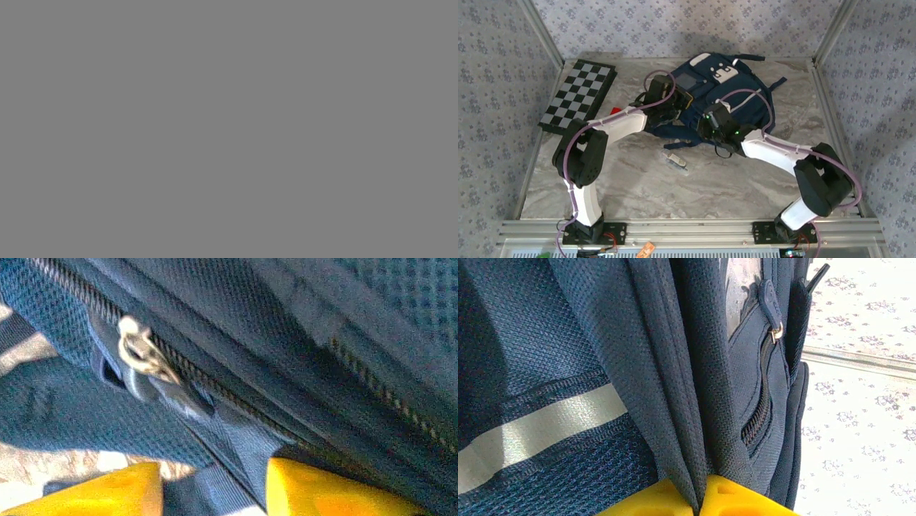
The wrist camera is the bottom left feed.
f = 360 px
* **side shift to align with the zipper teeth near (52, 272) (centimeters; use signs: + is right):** -3.8
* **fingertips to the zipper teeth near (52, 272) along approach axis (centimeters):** 1.3
